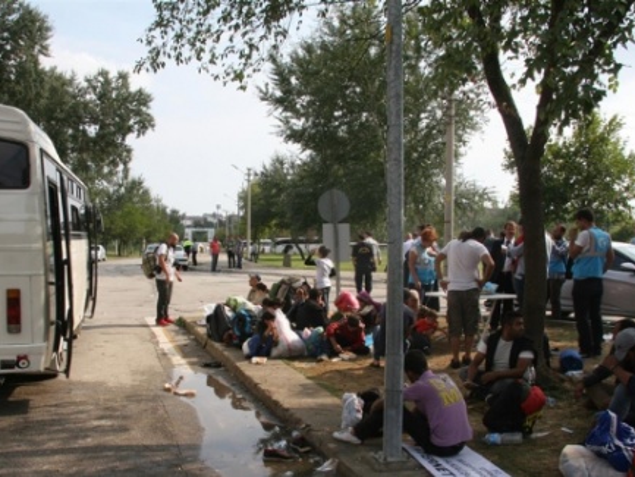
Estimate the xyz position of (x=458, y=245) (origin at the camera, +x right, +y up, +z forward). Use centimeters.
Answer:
(176, -9, 908)

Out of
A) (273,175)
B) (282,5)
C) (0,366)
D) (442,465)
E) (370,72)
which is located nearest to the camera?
(442,465)

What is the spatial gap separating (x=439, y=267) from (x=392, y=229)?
5090 mm

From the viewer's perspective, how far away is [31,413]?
7377mm

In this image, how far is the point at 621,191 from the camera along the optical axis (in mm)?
27445

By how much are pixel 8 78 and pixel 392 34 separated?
30.5 m

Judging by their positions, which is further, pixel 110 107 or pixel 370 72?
pixel 110 107

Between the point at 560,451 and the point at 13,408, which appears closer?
the point at 560,451

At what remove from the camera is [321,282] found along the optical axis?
1363 centimetres

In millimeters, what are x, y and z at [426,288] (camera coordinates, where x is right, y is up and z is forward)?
(1987, -915, 13265)

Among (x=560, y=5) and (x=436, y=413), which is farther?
(x=560, y=5)

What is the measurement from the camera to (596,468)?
4.92m

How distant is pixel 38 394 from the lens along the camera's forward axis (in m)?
8.26

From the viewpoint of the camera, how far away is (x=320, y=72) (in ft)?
80.3

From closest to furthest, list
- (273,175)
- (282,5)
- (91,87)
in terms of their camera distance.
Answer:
(282,5) → (91,87) → (273,175)

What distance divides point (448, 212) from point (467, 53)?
11.9m

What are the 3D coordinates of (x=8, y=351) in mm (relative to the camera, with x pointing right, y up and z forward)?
(-2933, -1071, 6718)

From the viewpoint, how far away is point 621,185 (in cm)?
2735

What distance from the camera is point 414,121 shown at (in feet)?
92.5

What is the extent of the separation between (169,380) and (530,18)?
6.10 metres

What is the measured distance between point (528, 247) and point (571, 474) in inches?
133

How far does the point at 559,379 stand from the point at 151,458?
4436 millimetres

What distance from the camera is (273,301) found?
35.2 ft
